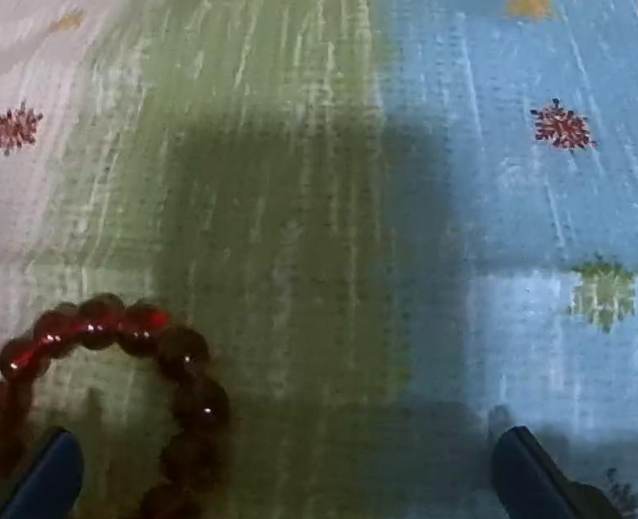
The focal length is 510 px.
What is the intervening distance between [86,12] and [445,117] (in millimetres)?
159

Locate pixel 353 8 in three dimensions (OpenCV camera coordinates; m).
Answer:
(0.014, -0.094, 0.176)

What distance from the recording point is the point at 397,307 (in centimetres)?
12.5

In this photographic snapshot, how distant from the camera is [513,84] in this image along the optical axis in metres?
0.15

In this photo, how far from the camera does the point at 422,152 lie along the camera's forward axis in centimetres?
14.5

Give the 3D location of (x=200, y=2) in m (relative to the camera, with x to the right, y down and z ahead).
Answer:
(-0.046, -0.104, 0.184)

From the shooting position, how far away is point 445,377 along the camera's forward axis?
116 mm

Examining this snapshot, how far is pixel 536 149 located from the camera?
0.471 feet

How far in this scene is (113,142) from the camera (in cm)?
15.4

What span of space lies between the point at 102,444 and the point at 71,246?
0.06 m

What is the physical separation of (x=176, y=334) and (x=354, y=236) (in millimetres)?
52

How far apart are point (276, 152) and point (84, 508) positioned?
11.1 cm

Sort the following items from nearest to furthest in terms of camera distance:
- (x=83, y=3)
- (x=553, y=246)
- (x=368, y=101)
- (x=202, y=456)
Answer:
(x=202, y=456) < (x=553, y=246) < (x=368, y=101) < (x=83, y=3)

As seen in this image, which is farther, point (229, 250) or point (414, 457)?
point (229, 250)

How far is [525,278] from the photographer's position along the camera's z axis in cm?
12.6

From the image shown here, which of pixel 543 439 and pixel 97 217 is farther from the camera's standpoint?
pixel 97 217

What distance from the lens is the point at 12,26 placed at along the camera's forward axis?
0.633 ft
